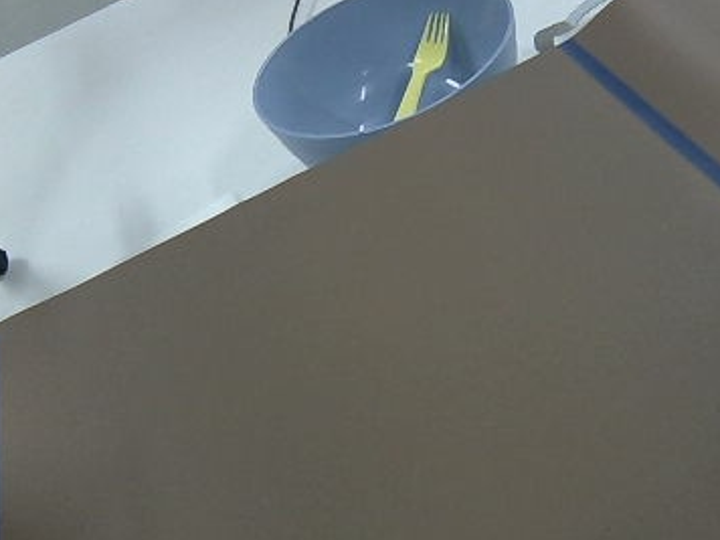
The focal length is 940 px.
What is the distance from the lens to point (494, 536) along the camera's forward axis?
363 millimetres

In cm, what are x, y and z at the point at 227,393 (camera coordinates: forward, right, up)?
(47.8, -6.6, -6.2)

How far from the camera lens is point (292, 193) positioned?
580 mm

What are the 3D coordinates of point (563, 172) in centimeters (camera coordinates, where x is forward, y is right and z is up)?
(50.1, 10.9, 5.2)

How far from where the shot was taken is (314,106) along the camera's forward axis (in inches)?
28.43

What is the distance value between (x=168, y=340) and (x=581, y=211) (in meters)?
0.232

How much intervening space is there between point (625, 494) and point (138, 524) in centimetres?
22.3

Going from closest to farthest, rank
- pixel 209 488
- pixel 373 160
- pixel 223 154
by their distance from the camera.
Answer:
pixel 209 488 → pixel 373 160 → pixel 223 154

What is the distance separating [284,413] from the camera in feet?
1.490

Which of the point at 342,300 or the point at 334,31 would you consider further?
the point at 334,31

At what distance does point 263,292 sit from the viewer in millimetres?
524

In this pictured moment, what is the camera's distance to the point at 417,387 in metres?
0.433

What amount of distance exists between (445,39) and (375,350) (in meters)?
0.352

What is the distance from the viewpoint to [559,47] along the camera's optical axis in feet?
1.913

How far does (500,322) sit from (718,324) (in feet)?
0.332

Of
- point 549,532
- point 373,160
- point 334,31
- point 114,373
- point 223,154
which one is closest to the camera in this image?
point 549,532

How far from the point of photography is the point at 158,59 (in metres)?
1.023

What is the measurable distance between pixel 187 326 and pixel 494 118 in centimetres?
21.4

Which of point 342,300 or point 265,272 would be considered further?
point 265,272

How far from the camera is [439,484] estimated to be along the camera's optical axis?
39.1 centimetres

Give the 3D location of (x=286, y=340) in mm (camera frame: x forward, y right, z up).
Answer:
(489, -38, -37)

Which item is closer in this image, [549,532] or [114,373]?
[549,532]

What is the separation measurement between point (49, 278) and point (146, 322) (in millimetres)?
293
